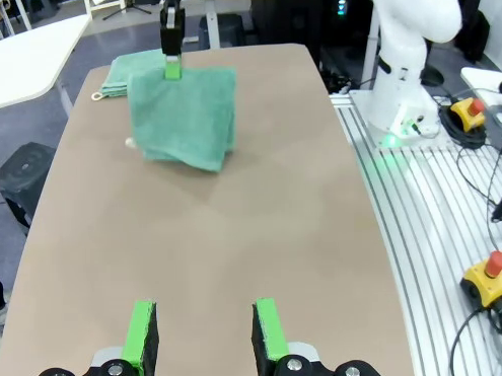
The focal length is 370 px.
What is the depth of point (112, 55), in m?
2.650
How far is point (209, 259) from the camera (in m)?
0.537
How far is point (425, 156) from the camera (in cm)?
77.9
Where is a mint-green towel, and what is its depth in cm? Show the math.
Pixel: (182, 119)
Opposite edges: (131, 119), (234, 119)
Apparent span = 234 - 131 = 103 px
Actual span ≈ 16.7 cm
Distance from the camera = focal length × actual span / apparent span = 370 × 16.7 / 103 = 60.0 cm
